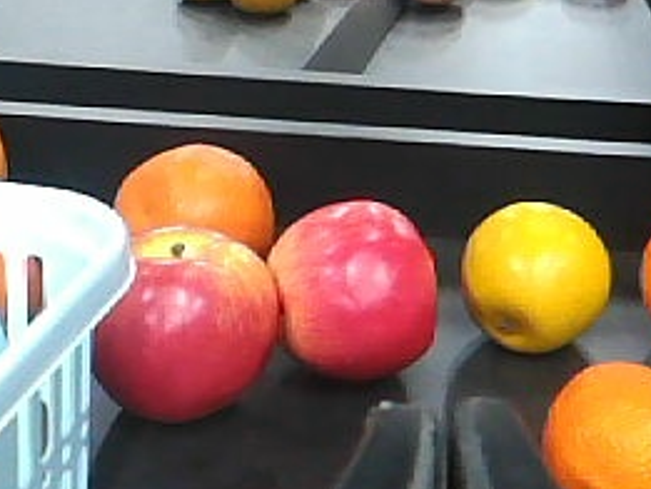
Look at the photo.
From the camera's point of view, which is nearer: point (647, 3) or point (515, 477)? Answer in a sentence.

Between point (515, 477) and point (647, 3), the nearer to the camera turns out to be point (515, 477).

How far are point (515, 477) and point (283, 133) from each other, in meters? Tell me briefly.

Straight-line distance, point (515, 477) to point (283, 133): 0.744 meters.

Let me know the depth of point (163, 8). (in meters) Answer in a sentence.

In this image, the depth of point (163, 8) is roughly 1.325 meters.

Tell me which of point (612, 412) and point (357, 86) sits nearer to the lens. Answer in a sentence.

Between point (357, 86) and point (612, 412), the nearer to the camera turns out to be point (612, 412).

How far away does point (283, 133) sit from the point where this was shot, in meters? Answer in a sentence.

The estimated depth of point (283, 133) from the camera is 0.836 meters.

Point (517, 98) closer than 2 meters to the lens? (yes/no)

Yes

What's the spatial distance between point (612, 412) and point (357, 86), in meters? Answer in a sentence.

Point (612, 412) and point (357, 86) sit about 0.462 meters from each other.

